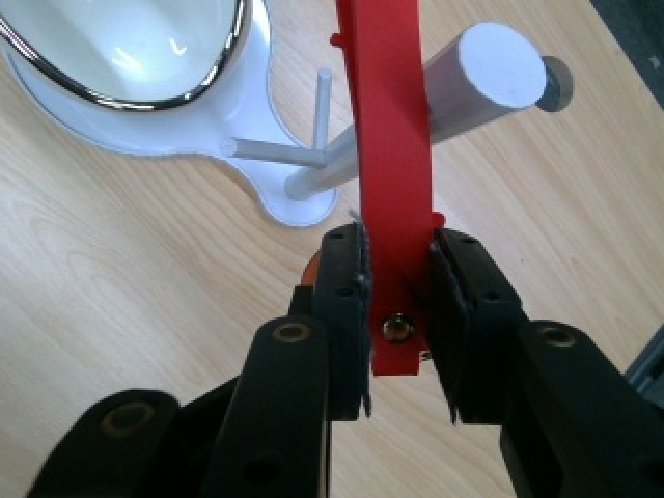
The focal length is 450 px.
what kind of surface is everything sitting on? it's a light surface with a wood grain look.
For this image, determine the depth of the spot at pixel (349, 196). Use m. 0.346
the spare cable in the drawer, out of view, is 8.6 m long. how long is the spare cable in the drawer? 8.6 m
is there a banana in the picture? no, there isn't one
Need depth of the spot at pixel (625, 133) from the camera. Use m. 0.397
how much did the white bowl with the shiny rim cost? the photo doesn't show a price, so i can't tell what it cost.
